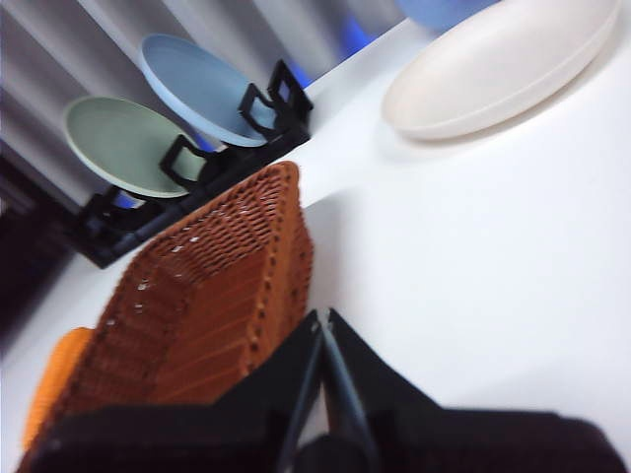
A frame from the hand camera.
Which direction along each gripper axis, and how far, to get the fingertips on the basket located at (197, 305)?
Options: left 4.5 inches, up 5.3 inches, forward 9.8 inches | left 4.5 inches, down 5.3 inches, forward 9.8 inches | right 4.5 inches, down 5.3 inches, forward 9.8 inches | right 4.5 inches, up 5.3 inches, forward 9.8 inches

left 4.5 inches, down 5.3 inches, forward 9.8 inches

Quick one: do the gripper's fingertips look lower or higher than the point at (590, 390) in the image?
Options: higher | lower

higher

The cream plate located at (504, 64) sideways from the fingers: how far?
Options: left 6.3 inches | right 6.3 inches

right 6.3 inches

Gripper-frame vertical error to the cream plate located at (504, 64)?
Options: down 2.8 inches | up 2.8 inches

up 2.8 inches

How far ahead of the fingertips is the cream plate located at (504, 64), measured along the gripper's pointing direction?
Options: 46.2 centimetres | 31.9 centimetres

31.9 centimetres

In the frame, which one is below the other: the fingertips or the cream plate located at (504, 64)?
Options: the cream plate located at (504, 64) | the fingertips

the fingertips

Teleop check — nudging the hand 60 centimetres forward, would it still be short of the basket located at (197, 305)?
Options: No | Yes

No

